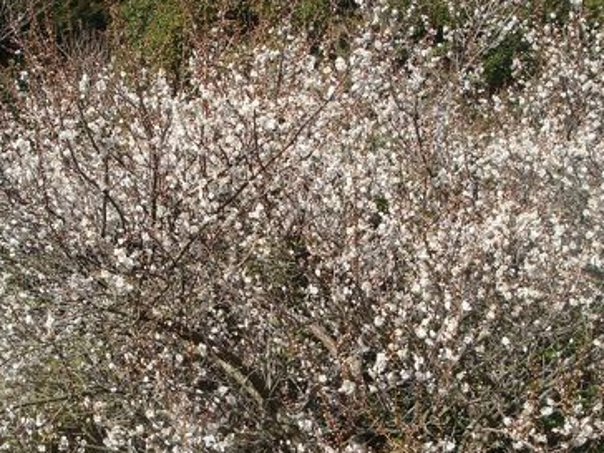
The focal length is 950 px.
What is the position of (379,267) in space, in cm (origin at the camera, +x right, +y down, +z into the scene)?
(47, 25, 579)

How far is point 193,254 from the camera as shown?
5706 mm

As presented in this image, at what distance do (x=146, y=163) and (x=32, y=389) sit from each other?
1965 millimetres

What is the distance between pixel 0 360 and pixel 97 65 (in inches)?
158

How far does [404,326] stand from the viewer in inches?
206

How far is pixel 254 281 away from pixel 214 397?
3.30 ft

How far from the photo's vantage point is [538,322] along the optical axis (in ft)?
18.0

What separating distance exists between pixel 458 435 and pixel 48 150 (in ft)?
12.9

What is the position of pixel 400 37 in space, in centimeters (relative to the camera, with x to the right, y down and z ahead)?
(102, -196, 1008)

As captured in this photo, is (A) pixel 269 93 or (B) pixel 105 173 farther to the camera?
(A) pixel 269 93

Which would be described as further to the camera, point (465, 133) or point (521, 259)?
point (465, 133)

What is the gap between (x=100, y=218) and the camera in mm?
6076

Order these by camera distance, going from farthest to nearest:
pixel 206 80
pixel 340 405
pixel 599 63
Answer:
pixel 599 63 → pixel 206 80 → pixel 340 405

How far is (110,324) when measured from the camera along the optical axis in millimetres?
5568

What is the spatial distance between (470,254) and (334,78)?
249 cm

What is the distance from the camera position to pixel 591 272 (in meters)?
6.42

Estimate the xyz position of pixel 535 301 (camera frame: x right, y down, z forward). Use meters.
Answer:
(1.41, 0.45, 5.79)

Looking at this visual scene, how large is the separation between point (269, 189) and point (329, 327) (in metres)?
0.98

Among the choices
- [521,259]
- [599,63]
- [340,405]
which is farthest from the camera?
[599,63]

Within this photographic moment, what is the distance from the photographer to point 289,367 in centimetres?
572

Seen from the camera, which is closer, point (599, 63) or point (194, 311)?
point (194, 311)

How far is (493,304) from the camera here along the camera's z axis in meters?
5.33

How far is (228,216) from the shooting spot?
5799 millimetres
